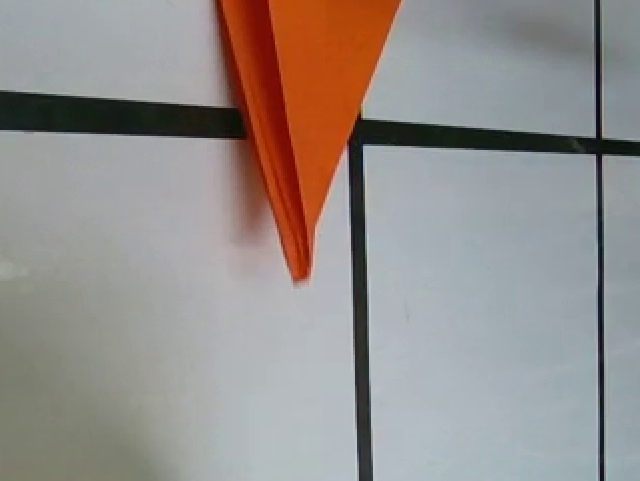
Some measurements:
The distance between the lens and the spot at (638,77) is 8.9 inches.
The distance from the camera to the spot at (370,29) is 4.9 inches.
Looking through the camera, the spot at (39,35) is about 3.2 inches away.
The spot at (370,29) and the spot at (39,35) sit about 2.3 inches from each other.
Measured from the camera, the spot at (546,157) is 7.1 inches away.
